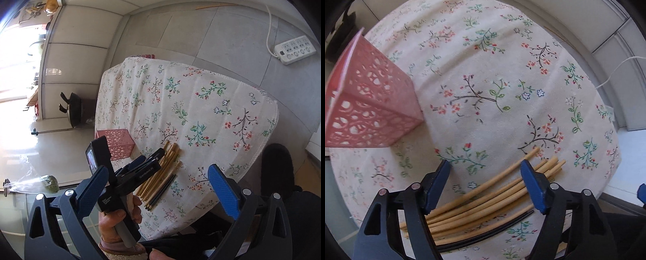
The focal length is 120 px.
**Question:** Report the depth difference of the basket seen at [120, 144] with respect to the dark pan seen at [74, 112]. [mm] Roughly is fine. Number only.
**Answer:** -552

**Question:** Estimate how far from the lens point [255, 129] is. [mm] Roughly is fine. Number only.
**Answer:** 132

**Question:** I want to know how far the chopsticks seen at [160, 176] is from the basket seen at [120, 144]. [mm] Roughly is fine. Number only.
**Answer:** 138

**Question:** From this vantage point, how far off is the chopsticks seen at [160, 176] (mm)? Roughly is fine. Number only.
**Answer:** 280

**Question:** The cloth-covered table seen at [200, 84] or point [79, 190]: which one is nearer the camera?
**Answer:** point [79, 190]

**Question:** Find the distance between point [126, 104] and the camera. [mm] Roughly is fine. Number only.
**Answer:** 375

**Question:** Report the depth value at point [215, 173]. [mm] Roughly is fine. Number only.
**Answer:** 95

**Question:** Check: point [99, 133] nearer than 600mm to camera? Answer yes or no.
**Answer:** Yes.

